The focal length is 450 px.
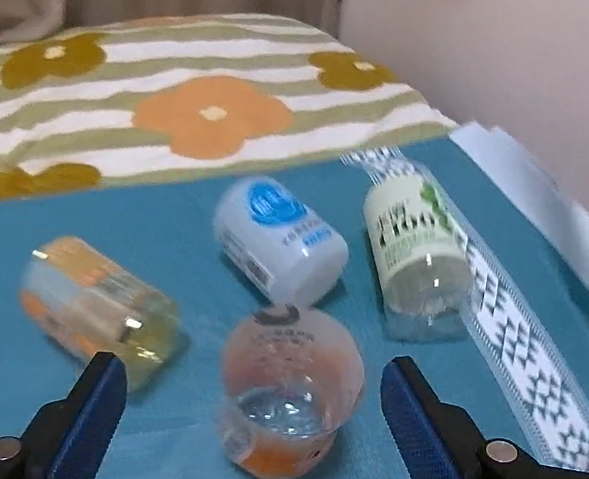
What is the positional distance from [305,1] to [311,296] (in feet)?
4.61

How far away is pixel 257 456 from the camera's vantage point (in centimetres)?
18.0

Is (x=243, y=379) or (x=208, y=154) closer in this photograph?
(x=243, y=379)

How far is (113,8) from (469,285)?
1.33 meters

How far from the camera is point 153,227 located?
331 millimetres

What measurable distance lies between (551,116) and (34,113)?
3.405ft

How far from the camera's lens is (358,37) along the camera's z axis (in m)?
1.32

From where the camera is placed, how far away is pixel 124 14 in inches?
46.98

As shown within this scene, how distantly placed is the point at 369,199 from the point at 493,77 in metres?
0.78

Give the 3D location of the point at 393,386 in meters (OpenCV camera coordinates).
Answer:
(0.026, 0.038, 0.111)

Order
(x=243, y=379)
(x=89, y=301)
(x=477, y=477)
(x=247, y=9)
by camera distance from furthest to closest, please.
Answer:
(x=247, y=9) > (x=89, y=301) > (x=243, y=379) > (x=477, y=477)

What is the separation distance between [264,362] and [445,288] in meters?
0.15

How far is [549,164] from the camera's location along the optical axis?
32.77 inches

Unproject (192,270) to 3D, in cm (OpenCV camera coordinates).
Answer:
(-7.1, 2.2, 30.7)

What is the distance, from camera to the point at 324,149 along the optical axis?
75.5 centimetres

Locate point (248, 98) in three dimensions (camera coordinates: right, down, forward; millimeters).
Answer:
(-87, -279, 849)

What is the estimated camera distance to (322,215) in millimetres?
370

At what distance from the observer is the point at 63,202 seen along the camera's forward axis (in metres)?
0.34

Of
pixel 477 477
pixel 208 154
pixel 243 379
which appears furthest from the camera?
pixel 208 154

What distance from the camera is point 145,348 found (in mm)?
223

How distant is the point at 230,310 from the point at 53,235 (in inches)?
6.03

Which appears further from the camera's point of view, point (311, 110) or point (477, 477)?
point (311, 110)

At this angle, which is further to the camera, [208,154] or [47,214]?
[208,154]
